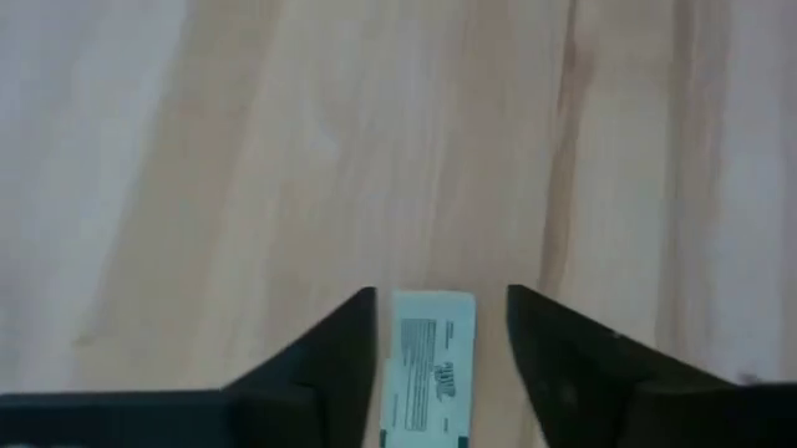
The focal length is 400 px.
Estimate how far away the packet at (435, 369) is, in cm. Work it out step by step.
True size ≈ 3.5 cm
Opposite edges: (386, 367), (472, 372)
Size in the image = √((472 − 386)² + (372 − 367)²) = 86 px
Depth = focal length × true size / size in the image = 400 × 3.5 / 86 = 16.3 cm
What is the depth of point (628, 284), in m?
0.17
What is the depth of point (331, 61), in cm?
19.9
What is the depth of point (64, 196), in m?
0.20
